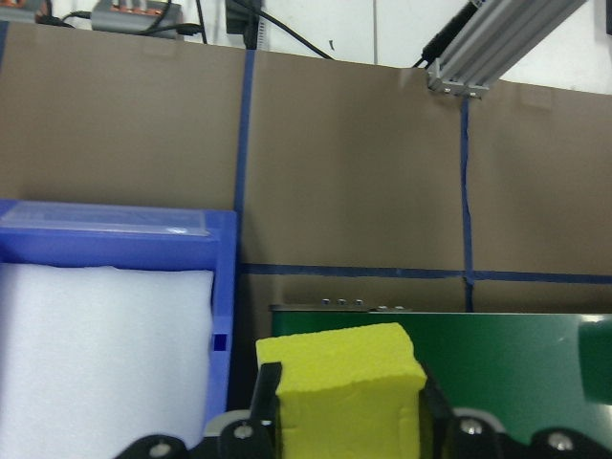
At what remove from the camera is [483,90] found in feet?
1.643

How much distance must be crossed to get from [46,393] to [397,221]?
35.0 cm

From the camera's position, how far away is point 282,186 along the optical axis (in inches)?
17.74

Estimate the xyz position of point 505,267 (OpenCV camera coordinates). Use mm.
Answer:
(211, 40, 478)

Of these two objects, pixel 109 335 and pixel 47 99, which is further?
pixel 47 99

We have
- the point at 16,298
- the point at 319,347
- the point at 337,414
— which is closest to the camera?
the point at 337,414

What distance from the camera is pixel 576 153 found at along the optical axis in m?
0.524

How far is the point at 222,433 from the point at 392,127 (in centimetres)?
42.6

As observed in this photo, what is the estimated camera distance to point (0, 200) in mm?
352

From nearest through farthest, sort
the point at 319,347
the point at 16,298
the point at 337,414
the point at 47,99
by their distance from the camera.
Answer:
the point at 337,414
the point at 319,347
the point at 16,298
the point at 47,99

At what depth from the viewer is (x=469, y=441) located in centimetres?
10.4

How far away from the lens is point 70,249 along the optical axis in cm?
35.7

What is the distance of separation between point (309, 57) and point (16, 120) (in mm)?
298

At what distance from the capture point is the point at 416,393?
131 millimetres

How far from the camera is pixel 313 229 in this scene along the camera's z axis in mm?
447

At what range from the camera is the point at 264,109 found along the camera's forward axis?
1.523 feet

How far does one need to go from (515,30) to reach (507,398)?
0.332m

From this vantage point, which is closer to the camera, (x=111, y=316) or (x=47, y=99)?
(x=111, y=316)

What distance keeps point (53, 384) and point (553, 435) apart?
365 mm

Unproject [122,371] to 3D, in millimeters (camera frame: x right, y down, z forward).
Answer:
(-152, 115, 360)

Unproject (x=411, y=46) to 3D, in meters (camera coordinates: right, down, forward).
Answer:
(0.123, -0.223, 0.536)

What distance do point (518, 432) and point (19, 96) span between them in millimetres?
545

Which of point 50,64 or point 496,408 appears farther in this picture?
point 50,64
